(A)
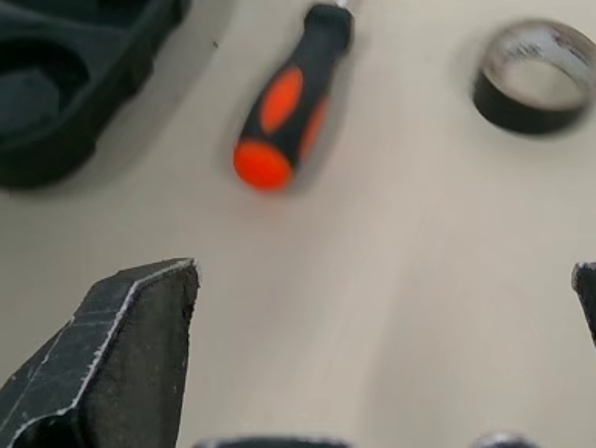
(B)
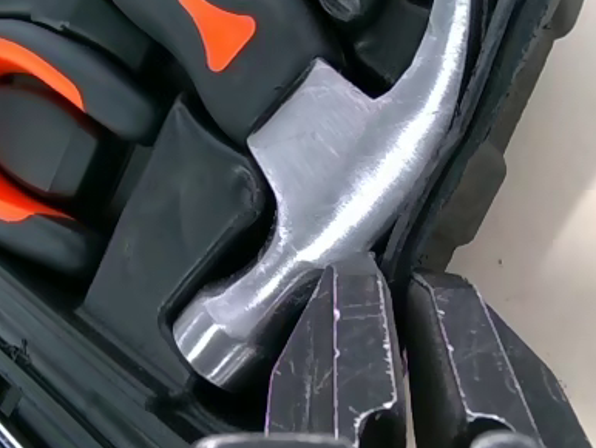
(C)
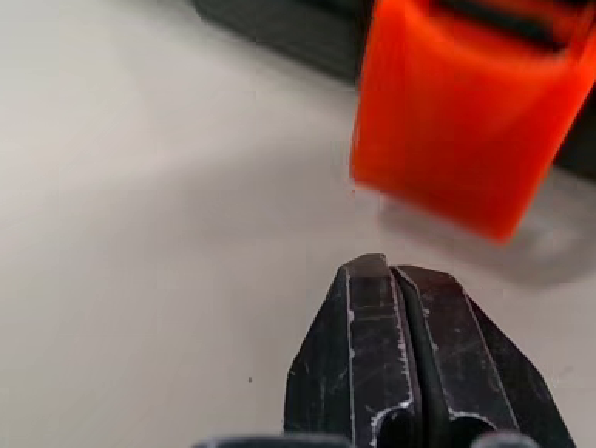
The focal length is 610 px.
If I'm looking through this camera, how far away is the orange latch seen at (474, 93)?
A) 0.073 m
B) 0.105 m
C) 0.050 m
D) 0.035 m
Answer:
A
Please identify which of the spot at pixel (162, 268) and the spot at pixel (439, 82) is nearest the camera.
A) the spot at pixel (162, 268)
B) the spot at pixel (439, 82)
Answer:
B
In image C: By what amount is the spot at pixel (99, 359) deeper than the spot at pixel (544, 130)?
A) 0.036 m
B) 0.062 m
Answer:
A
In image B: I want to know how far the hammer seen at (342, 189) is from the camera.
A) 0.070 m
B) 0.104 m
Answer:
B
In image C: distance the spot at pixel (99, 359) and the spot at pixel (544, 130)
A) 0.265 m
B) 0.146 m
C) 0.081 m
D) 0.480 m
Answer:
C
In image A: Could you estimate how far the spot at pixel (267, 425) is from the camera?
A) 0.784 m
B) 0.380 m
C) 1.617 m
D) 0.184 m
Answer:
D
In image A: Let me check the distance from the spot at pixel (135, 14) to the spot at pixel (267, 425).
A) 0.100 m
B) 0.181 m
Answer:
B
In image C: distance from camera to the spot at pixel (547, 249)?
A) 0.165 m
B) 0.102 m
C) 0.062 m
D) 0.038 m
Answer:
B
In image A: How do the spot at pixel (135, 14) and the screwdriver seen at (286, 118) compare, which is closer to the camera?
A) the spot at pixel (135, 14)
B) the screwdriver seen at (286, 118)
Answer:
B
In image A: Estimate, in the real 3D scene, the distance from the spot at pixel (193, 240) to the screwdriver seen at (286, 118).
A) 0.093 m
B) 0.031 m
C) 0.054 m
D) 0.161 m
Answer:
C
